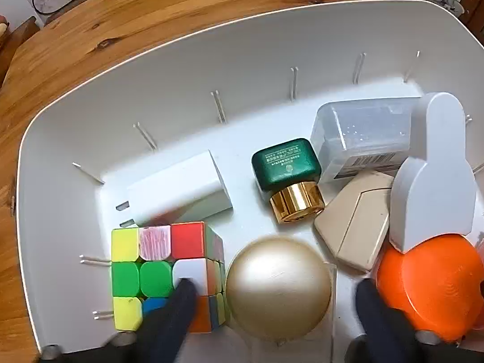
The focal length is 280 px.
If the gold round lid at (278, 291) were in the middle of the frame, which direction, left or right, would the camera turn to put the color cube at (151, 259) there instead?
Left
Suppose a caption reads 'the color cube at (151, 259) appears on the right side of the gold round lid'. Is the caption in error?
Yes
